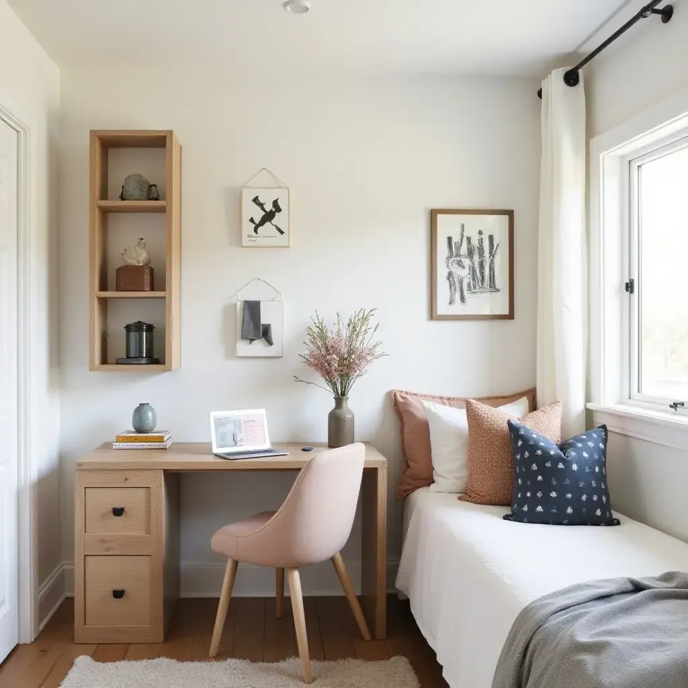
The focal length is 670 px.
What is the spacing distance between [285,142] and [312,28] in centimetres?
62

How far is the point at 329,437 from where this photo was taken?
121 inches

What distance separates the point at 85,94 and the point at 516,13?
2024mm

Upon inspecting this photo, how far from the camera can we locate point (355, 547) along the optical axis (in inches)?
131

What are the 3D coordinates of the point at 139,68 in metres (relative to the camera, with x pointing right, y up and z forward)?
(-0.99, 1.34, 3.23)

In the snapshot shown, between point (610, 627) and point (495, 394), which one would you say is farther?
point (495, 394)

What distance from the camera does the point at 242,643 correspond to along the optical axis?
109 inches

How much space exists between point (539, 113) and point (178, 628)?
2987 millimetres

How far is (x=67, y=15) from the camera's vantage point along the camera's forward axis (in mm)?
2691

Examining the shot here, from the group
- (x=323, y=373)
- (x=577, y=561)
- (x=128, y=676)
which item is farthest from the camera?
(x=323, y=373)

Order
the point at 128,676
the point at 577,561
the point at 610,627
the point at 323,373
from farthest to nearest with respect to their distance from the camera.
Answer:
the point at 323,373
the point at 128,676
the point at 577,561
the point at 610,627

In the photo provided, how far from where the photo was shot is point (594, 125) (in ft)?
10.0

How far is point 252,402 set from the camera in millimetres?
3293

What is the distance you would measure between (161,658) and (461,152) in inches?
105

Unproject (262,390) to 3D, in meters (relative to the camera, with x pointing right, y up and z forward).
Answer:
(-0.40, -0.23, 3.29)

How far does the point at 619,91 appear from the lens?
9.34ft

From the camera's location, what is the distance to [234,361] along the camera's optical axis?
329 cm

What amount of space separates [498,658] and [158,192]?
2.53 m

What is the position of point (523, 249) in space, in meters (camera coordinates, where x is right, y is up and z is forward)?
(0.91, 0.48, 3.38)

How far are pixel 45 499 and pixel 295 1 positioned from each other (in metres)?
2.38

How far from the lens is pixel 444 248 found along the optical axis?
10.9 feet

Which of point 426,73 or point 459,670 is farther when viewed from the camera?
point 426,73

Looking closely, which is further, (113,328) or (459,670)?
(113,328)
